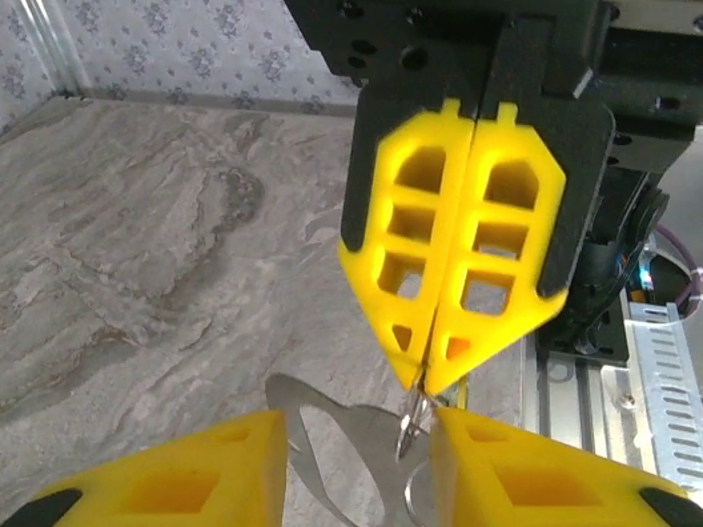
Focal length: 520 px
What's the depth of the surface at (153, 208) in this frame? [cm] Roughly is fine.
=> 59
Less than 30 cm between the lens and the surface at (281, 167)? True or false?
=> False
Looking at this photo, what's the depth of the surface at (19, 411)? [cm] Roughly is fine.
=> 42
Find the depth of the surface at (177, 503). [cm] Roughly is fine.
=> 7
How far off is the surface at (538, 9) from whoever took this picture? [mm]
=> 100
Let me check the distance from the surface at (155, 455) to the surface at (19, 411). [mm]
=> 426
